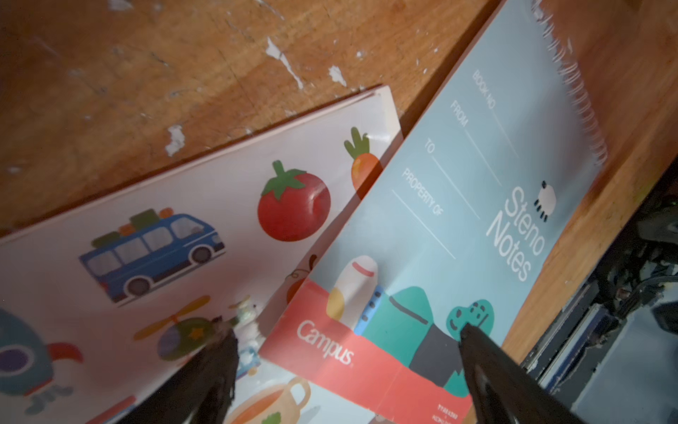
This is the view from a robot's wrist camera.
What's the distance between the picture notebook at column 147, row 239 and the Steno notebook at column 458, row 205?
A. 234 millimetres
B. 150 millimetres

B.

What is the distance between the camera and the spot at column 195, row 53?
A. 88 millimetres
B. 46 millimetres
C. 171 millimetres

A.

depth from camera for the picture notebook at column 147, row 239
A. 138 millimetres
B. 88 millimetres

B.

Along the viewing direction, how far away is the Steno notebook at column 458, row 205?
A. 139 millimetres
B. 60 millimetres
C. 91 millimetres

A.

The spot at column 504, row 255 and the spot at column 117, row 238: which one is nearer to the camera?
A. the spot at column 504, row 255
B. the spot at column 117, row 238

B.

